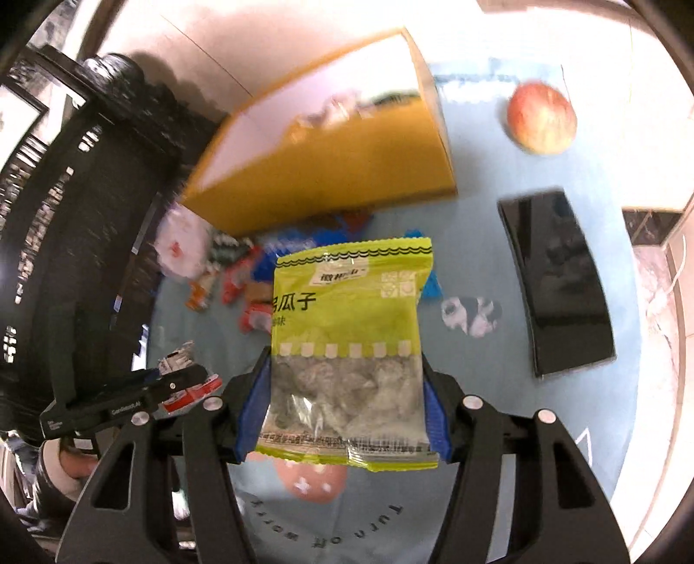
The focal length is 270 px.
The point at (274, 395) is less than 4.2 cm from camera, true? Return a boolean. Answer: false
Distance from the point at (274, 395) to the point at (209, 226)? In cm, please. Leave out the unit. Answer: 43
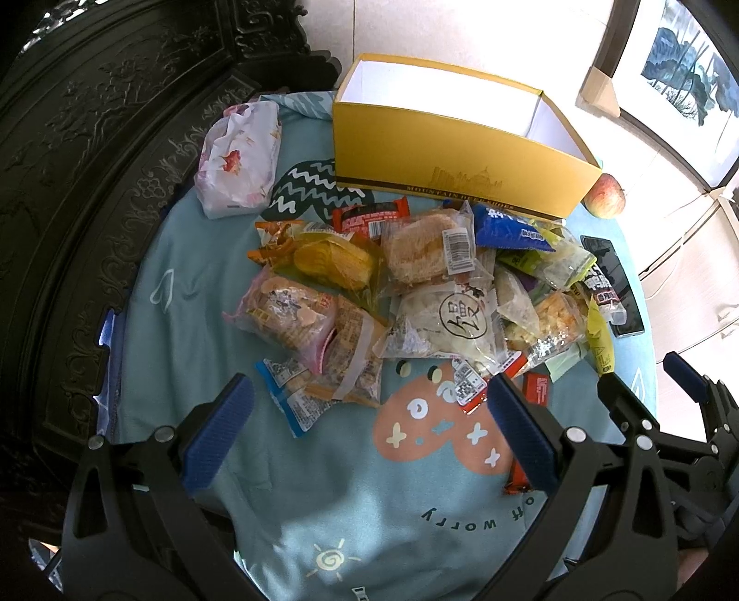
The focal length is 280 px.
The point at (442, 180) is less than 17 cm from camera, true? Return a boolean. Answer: false
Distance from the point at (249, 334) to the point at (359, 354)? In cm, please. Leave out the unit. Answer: 11
